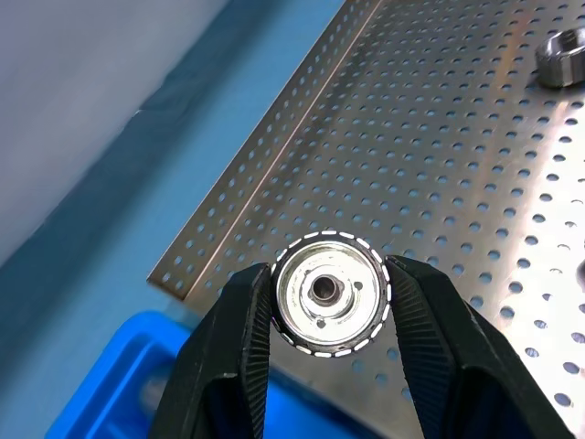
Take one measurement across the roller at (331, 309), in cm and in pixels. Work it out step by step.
Real size: about 3.6 cm
Edges: (331, 230), (331, 356)
Apparent size = 356 - 230 = 126 px
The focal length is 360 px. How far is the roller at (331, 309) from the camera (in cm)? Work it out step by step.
Distance from the camera = focal length * real size / apparent size = 360 * 3.6 / 126 = 10.3 cm
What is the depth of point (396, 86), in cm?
32.6
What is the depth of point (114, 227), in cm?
38.8
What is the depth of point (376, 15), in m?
0.381
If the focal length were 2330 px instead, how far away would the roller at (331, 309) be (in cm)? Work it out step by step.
Distance from the camera = focal length * real size / apparent size = 2330 * 3.6 / 126 = 66.6 cm
